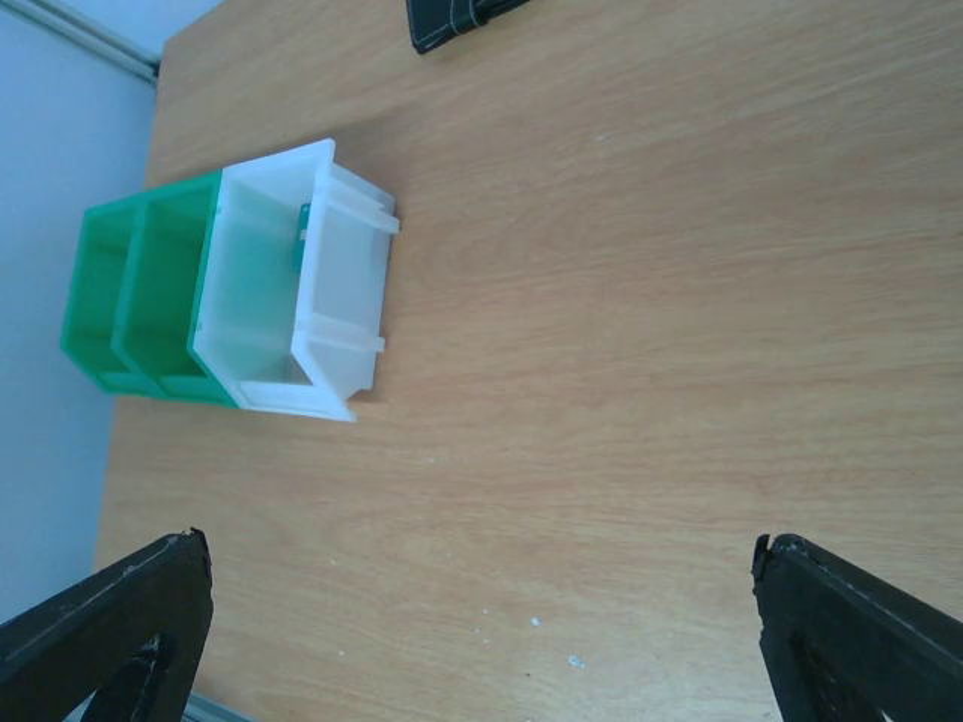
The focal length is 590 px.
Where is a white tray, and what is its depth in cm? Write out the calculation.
Pixel: (339, 301)
Endpoints: (278, 411), (313, 142)
Size in the image = sqrt((313 - 278)**2 + (411 - 142)**2) = 271 px
Physical size ~ 19.1 cm
Depth = focal length * physical size / size in the image = 590 * 19.1 / 271 = 41.6 cm
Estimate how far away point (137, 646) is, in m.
0.076
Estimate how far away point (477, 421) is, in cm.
37.5
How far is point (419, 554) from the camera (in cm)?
38.6
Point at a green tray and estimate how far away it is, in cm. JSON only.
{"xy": [136, 301], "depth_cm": 50.4}
